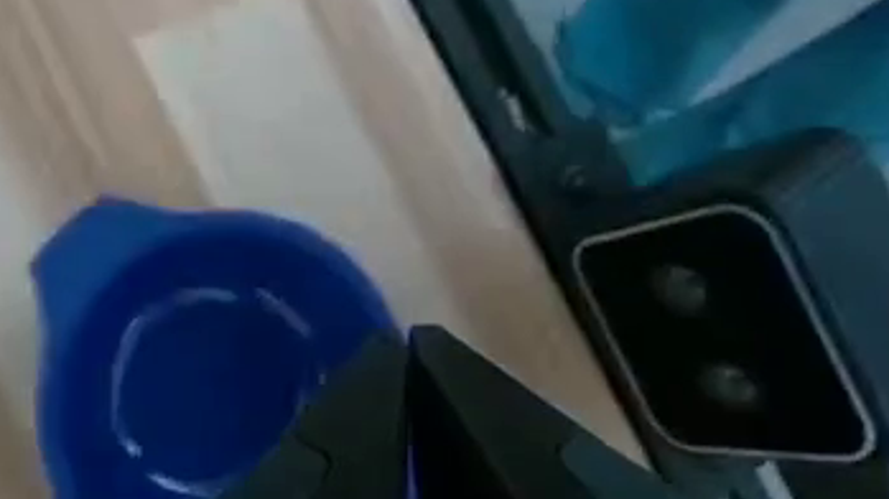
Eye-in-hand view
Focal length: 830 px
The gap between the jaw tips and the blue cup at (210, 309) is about 3.6 cm.
